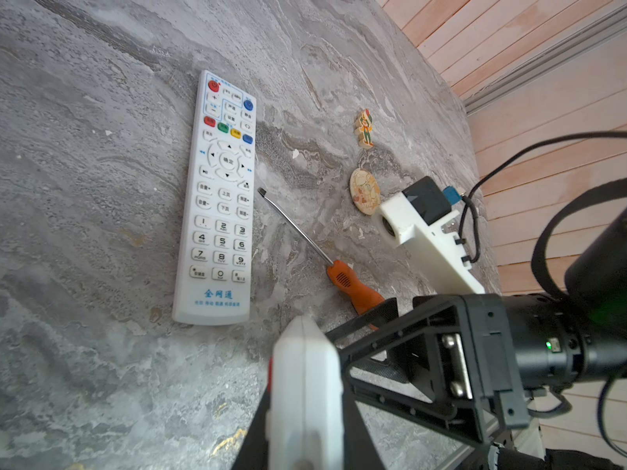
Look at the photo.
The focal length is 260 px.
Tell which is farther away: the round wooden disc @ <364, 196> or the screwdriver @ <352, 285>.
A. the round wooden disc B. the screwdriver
A
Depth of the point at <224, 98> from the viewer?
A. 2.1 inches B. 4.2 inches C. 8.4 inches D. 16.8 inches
C
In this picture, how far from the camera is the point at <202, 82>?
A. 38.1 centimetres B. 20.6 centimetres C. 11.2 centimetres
B
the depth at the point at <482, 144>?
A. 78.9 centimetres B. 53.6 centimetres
A
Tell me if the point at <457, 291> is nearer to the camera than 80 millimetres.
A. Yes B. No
B
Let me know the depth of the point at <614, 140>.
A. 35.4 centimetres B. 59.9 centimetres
B
